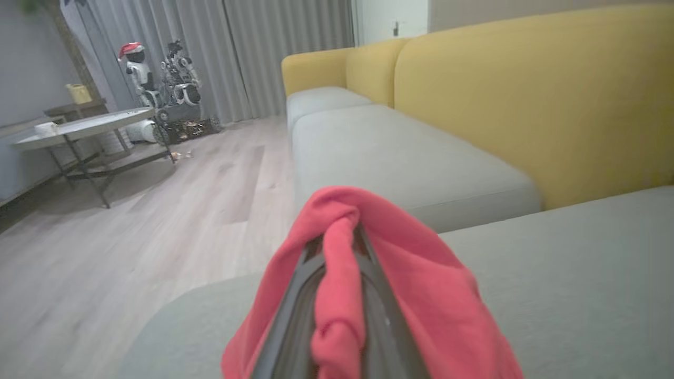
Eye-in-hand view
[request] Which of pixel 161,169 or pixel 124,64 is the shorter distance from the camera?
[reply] pixel 161,169
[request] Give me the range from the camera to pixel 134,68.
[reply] 261 centimeters
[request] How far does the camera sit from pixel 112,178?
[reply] 172 centimeters
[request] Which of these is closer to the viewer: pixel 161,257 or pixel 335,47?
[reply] pixel 161,257
